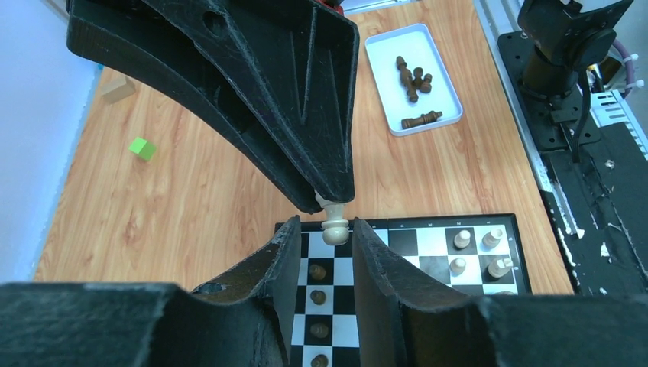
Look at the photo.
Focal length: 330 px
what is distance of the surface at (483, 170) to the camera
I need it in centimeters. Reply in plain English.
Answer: The surface at (483, 170) has a depth from the camera of 41.3 centimeters.
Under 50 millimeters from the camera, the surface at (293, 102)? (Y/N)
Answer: N
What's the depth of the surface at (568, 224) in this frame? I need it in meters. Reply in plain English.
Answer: The surface at (568, 224) appears at a camera distance of 0.368 meters.
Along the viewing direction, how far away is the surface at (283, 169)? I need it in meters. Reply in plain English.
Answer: From the lens, the surface at (283, 169) is about 0.144 meters away.
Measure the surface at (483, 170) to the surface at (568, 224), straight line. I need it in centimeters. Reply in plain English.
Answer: Measured point to point, the surface at (483, 170) and the surface at (568, 224) are 10.8 centimeters apart.
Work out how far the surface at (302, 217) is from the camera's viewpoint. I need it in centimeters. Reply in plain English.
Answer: The estimated depth of the surface at (302, 217) from the camera is 43.7 centimeters.
